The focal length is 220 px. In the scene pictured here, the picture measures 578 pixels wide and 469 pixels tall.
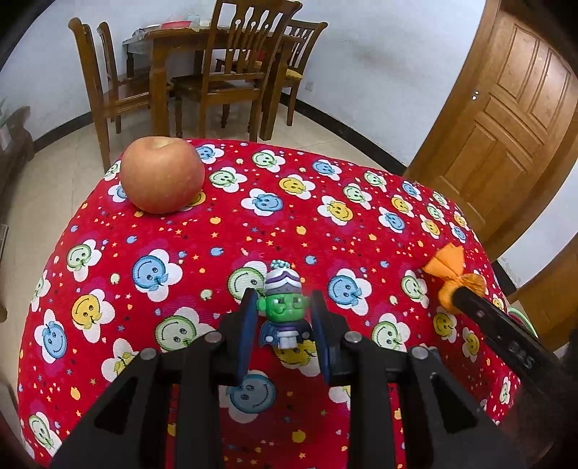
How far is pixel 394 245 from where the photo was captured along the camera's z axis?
207 millimetres

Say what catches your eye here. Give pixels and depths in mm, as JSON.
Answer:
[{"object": "apple", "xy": [163, 175], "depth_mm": 145}]

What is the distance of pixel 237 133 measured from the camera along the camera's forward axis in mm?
1399

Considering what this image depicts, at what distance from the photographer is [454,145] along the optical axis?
3.971ft

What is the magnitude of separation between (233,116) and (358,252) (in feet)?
5.797

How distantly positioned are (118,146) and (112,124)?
0.513 meters

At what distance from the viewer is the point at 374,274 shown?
0.180m

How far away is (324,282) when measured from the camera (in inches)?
6.50

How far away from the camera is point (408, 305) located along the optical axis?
0.543ft

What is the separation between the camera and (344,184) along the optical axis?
25.3cm

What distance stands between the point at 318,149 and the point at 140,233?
1522mm

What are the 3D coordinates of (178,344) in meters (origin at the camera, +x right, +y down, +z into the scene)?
(-0.065, 0.064, 0.113)

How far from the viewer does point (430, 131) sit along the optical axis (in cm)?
115.3

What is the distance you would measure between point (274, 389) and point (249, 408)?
0.063ft

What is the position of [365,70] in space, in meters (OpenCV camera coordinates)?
(0.600, -1.279, 1.251)

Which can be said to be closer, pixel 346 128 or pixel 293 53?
pixel 293 53

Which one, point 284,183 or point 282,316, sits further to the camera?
point 284,183

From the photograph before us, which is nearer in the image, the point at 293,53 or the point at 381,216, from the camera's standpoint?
the point at 381,216
